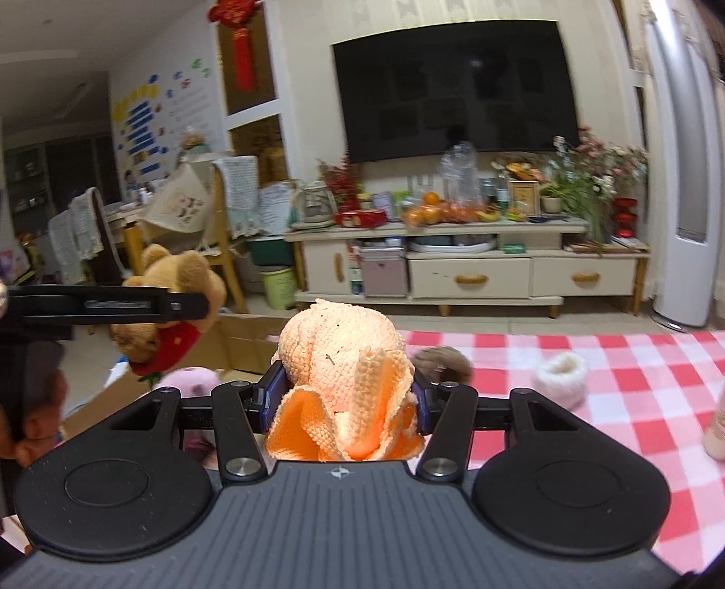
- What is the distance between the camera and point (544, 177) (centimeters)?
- Its depth is about 125.0 cm.
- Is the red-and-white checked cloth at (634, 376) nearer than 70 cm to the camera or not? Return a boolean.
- true
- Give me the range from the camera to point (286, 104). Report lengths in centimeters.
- Roughly 160.8 cm.
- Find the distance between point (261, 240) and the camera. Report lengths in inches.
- Point (261, 240) sits about 65.3 in away.
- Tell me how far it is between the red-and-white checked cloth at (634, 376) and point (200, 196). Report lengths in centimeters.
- Just about 169.7 cm.
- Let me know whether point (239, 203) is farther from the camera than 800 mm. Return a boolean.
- true
